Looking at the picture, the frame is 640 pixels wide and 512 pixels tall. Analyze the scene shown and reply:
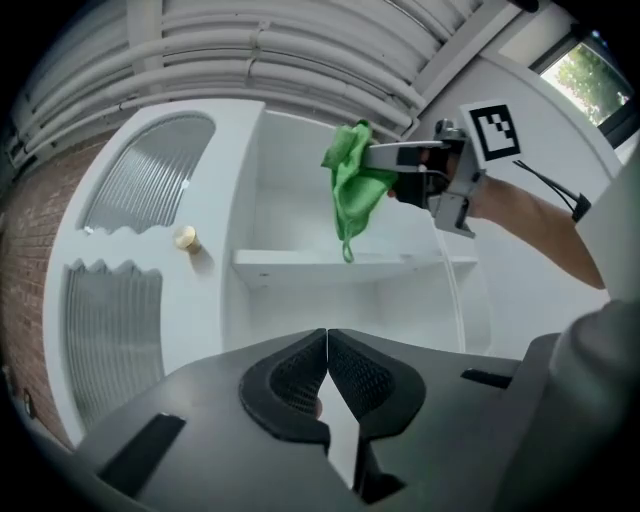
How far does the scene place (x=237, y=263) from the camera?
141 mm

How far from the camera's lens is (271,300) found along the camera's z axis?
1.192 feet

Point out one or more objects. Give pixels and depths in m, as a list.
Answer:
- shelf [290, 262]: 0.163 m
- green cloth [351, 192]: 0.189 m

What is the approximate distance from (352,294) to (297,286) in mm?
180

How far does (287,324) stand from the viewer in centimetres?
35.8

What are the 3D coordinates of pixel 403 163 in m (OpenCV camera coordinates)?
(0.088, -0.100, 0.139)

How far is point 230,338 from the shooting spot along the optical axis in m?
0.121

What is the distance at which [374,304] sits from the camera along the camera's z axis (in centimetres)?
47.3

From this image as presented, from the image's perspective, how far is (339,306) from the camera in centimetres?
42.6

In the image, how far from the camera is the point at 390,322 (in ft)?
1.409

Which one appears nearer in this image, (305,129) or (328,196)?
(305,129)

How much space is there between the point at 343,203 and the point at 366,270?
12.4 cm

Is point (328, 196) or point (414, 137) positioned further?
point (414, 137)

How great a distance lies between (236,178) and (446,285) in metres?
0.427

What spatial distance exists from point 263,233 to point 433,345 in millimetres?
524

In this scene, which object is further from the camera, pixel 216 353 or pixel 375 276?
pixel 375 276

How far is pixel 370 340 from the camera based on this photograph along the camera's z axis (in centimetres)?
8.2

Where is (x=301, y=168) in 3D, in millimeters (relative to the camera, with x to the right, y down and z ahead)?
(-59, -240, 383)
